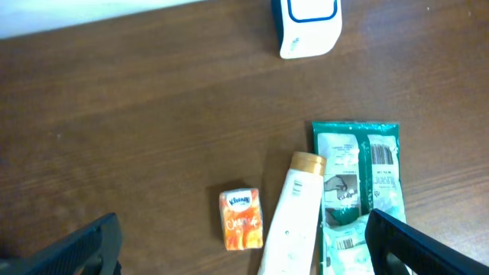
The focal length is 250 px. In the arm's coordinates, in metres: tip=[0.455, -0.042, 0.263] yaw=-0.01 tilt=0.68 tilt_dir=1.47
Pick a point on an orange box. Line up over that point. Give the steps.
Orange box: at (241, 218)
Spot straight below the gripper: (230, 202)
Offset right in the image ≈ 0.016 m
Offset up in the image ≈ -0.022 m
Image right, in the arm's axes = (cos(yaw), sin(yaw)) = (cos(-0.01), sin(-0.01)) = (1.000, -0.010)
Image up, in the arm's axes = (-sin(yaw), cos(yaw)) = (0.010, 1.000)
Move = offset right * image right + offset up * image up = 0.016 * (1.000, -0.010) + (-0.022) * (0.010, 1.000) = (0.016, -0.022) m
Target = tip + move = (0.455, -0.042) + (0.016, -0.022) = (0.471, -0.064) m
Distance to move = sqrt(0.016^2 + (-0.022)^2) = 0.027 m
Lined up already (within 0.02 m)? 0.027 >= 0.02, so no
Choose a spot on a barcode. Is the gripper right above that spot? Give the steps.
Barcode: at (380, 151)
Spot straight below the gripper: (230, 202)
Offset right in the image ≈ 0.228 m
Offset up in the image ≈ 0.075 m
Image right, in the arm's axes = (cos(yaw), sin(yaw)) = (cos(-0.01), sin(-0.01)) = (1.000, -0.010)
Image up, in the arm's axes = (-sin(yaw), cos(yaw)) = (0.010, 1.000)
Move = offset right * image right + offset up * image up = 0.228 * (1.000, -0.010) + 0.075 * (0.010, 1.000) = (0.229, 0.073) m
Target = tip + move = (0.455, -0.042) + (0.229, 0.073) = (0.684, 0.031) m
Distance to move = sqrt(0.229^2 + 0.073^2) = 0.240 m
Lined up (within 0.02 m)? 0.240 >= 0.02, so no
